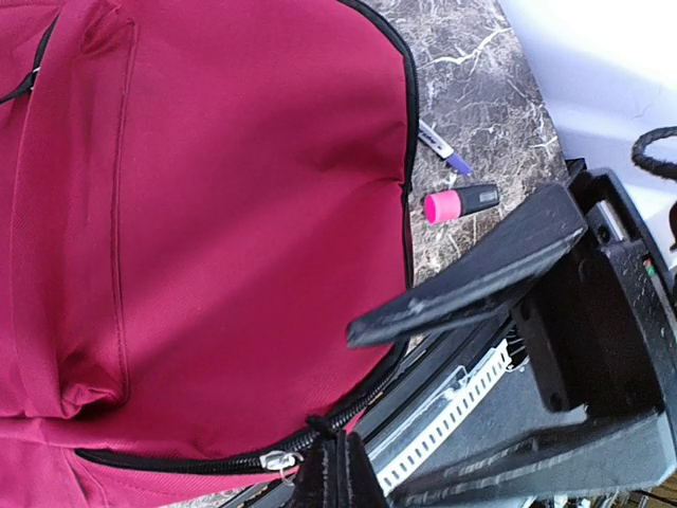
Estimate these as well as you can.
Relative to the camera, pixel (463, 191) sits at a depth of 323 millimetres.
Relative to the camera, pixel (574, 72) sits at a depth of 410 millimetres.
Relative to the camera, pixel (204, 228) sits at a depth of 192 millimetres.
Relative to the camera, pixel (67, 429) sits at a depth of 123 millimetres.
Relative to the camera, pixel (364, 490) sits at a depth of 63 millimetres.
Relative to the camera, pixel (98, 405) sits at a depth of 140 millimetres.
